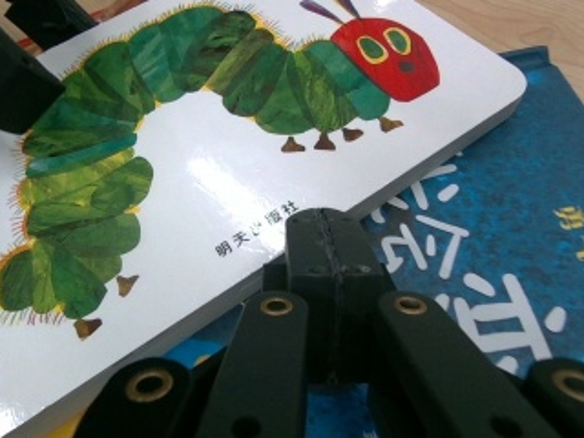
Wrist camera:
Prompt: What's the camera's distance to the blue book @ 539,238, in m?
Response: 0.112 m

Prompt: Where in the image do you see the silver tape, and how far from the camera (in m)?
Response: no silver tape in this image

